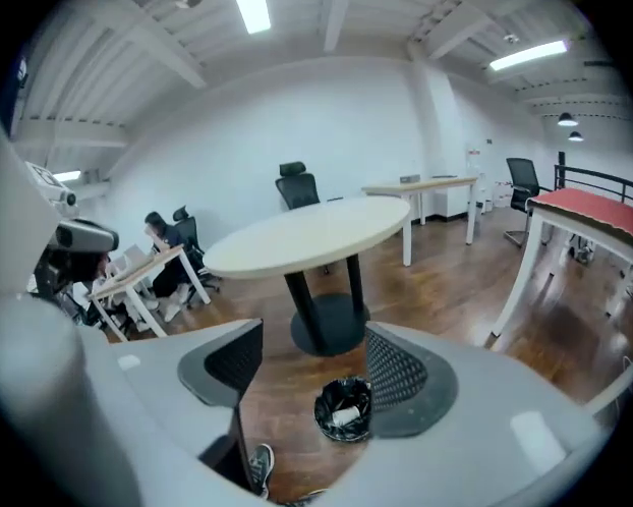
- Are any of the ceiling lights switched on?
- Yes, they are lit.
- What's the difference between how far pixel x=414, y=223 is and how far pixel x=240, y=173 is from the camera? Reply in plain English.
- Relative to pixel x=240, y=173, pixel x=414, y=223 is further back by 0.44 metres.
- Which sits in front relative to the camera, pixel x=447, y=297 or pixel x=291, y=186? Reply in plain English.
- The nearer to the camera, of pixel x=447, y=297 and pixel x=291, y=186, is pixel x=447, y=297.
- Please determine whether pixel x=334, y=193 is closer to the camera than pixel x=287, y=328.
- No.
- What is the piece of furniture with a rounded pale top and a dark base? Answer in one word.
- Table
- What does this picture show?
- A wide-angle view of a white-walled room with a wooden floor, several tables and office chairs, and a person at a table on the left, with gripper jaws in the foreground.
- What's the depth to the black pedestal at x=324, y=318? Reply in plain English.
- From the lens, the black pedestal at x=324, y=318 is about 0.97 metres away.
